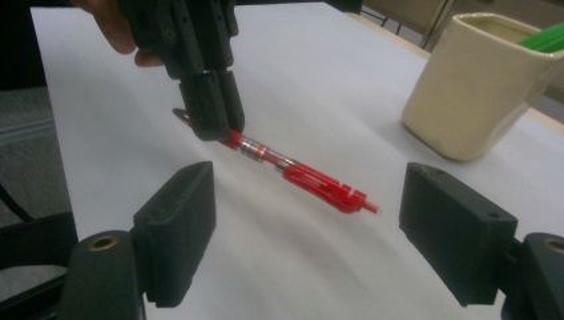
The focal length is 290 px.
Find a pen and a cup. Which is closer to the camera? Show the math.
Pen: at (347, 199), depth ≈ 16.3 cm
Cup: at (486, 76), depth ≈ 22.7 cm
Depths: 16.3 < 22.7
Closer: pen
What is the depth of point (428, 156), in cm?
28.4
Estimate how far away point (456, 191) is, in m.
0.08
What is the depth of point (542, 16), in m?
1.20
